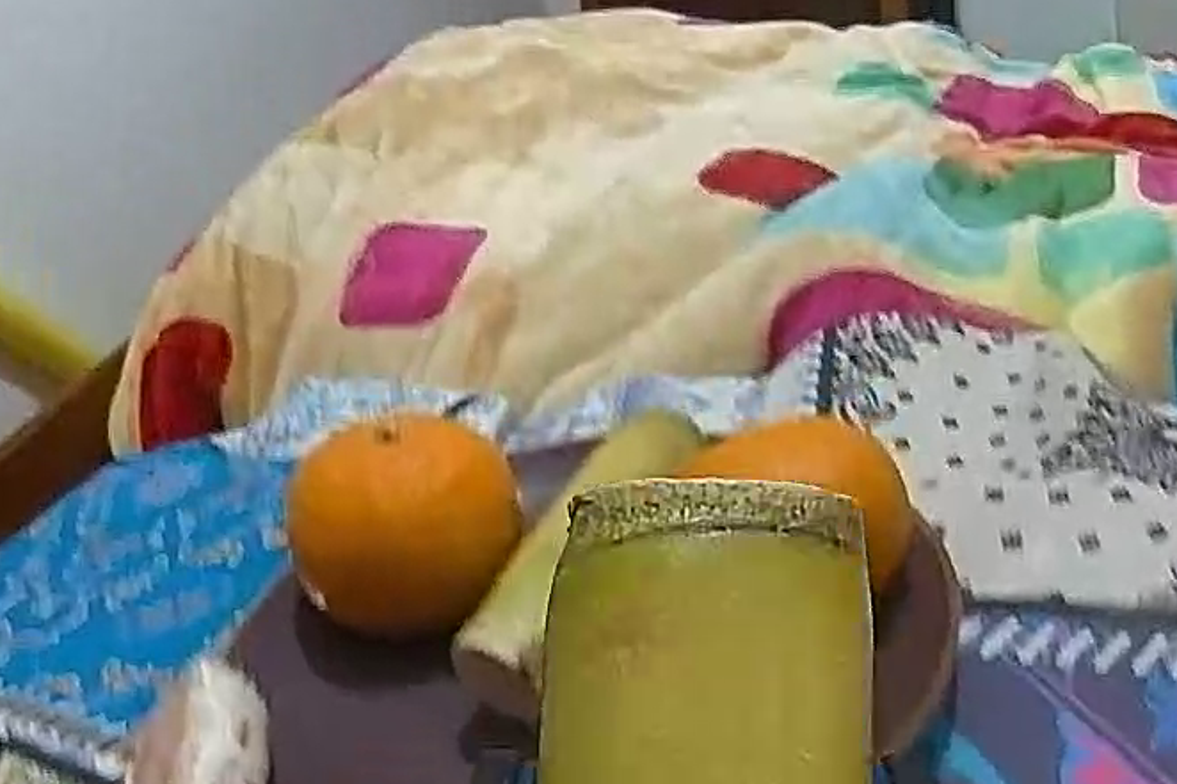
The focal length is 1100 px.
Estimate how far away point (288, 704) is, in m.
0.278
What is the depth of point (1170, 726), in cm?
24.1
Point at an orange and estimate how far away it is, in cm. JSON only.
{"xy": [402, 509], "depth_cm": 27.7}
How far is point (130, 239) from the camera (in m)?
1.477
